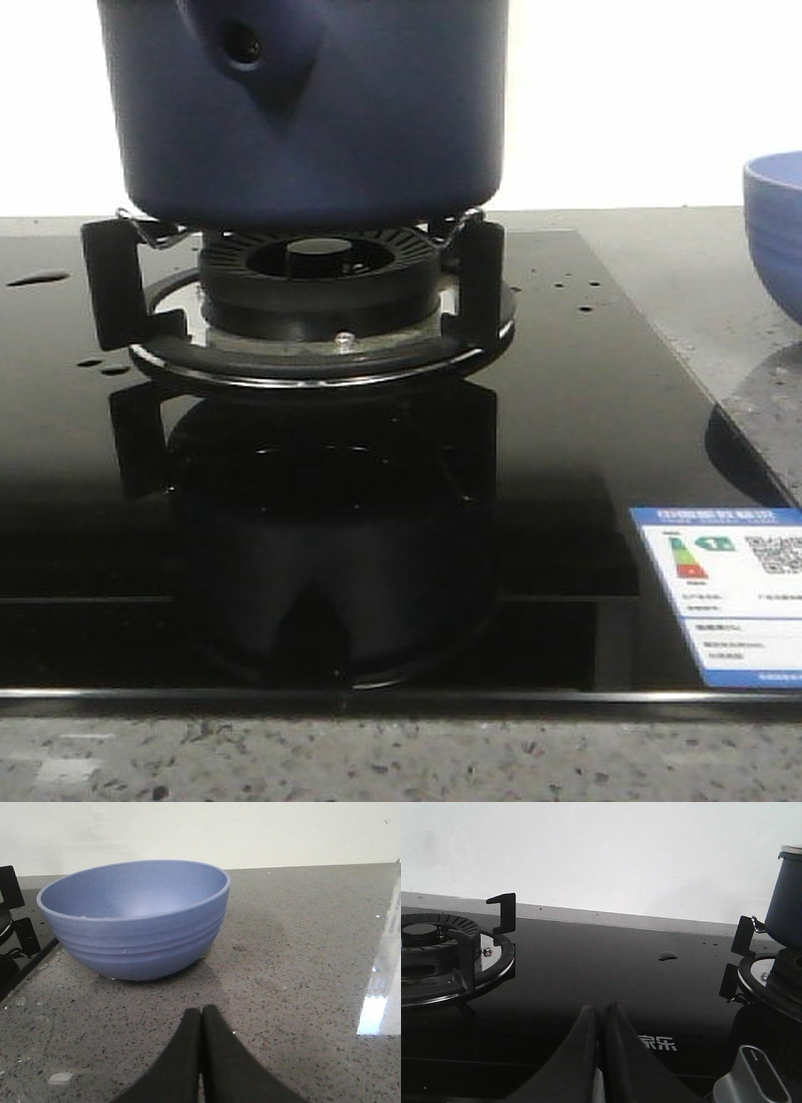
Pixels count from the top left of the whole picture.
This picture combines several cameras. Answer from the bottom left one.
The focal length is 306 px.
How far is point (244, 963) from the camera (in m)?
0.270
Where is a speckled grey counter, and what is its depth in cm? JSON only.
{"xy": [301, 959], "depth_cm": 27.3}
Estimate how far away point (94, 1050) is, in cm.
19.2
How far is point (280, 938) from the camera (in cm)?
31.0
